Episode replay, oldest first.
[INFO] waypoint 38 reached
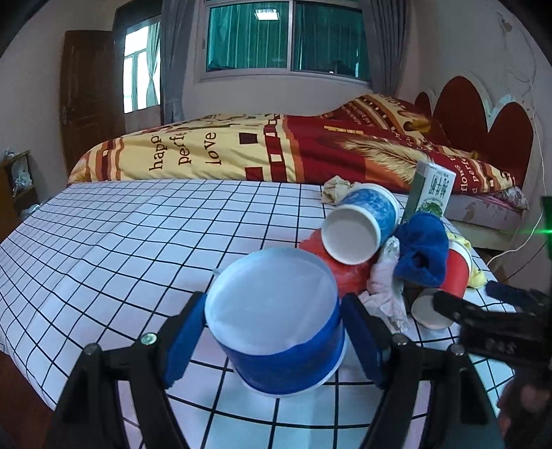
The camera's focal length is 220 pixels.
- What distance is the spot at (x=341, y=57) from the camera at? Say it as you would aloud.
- Sixty-two inches.
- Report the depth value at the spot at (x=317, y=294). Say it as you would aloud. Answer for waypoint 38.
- Four inches.
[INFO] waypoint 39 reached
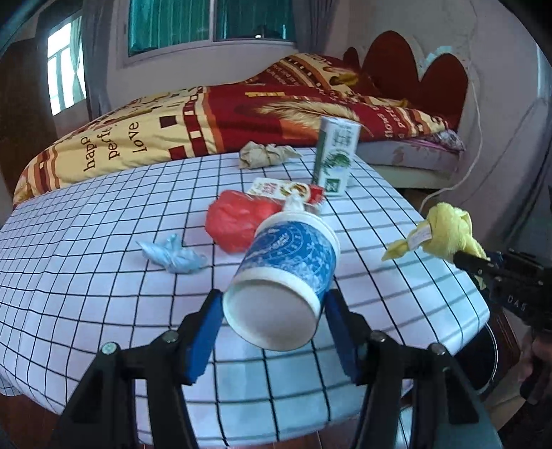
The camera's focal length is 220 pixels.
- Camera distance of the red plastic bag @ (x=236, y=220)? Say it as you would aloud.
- Ten inches.
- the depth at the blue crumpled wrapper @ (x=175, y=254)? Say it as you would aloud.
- Nine inches.
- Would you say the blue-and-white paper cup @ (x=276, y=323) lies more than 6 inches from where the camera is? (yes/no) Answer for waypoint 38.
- No.
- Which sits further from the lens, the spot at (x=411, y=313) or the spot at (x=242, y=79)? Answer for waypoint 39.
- The spot at (x=242, y=79).
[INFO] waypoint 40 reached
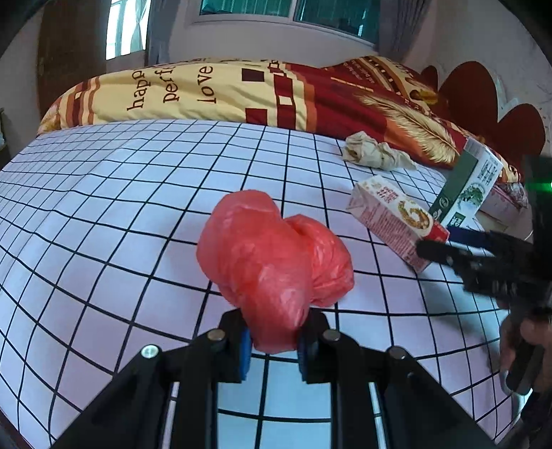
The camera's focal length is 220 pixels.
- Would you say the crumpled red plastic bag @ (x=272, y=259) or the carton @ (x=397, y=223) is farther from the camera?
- The carton.
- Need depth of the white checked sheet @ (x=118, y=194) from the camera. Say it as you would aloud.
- Eight inches.
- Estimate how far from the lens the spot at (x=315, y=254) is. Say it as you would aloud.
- Four inches.
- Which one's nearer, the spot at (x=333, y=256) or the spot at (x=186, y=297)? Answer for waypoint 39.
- The spot at (x=333, y=256).
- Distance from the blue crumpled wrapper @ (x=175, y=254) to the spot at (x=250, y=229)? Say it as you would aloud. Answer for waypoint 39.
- Four inches.
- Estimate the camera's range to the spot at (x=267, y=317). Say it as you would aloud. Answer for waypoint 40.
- Three inches.
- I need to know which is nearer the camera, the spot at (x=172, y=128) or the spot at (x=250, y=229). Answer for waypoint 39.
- The spot at (x=250, y=229).
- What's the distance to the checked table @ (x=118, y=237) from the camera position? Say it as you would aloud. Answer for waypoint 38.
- Twelve inches.
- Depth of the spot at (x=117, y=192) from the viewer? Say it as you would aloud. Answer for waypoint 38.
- Eighteen inches.
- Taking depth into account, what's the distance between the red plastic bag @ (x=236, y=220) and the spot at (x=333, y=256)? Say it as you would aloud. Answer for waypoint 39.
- Five inches.
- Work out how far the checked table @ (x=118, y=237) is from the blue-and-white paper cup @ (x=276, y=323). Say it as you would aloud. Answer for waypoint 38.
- Thirteen inches.
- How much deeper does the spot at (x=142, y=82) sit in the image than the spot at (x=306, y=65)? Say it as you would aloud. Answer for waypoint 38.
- Thirteen inches.
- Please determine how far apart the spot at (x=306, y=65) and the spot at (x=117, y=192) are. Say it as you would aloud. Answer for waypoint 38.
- Seventy-seven inches.
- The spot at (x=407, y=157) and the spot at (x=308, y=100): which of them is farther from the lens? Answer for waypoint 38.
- The spot at (x=308, y=100).
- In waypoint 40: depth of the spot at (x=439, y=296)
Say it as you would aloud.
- Six inches.
